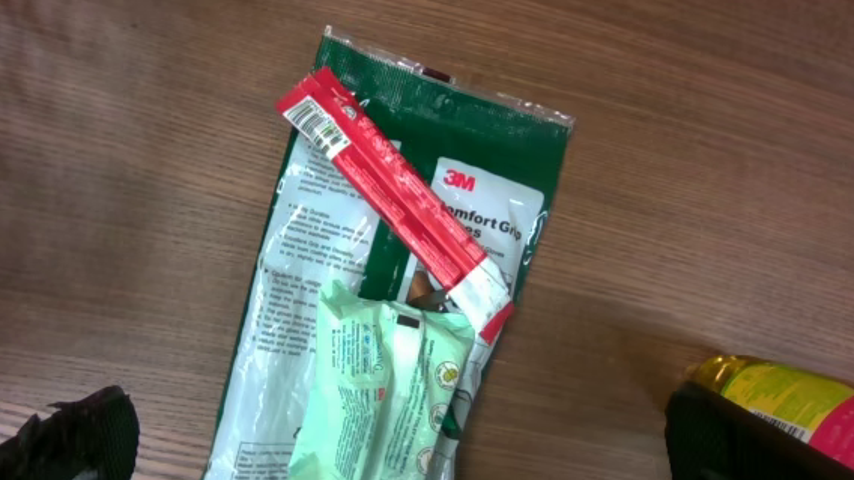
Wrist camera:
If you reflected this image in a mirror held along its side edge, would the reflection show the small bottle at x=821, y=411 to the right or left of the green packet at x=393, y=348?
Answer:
left
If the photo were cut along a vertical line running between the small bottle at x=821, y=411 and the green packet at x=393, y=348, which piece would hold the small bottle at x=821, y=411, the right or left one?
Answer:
right
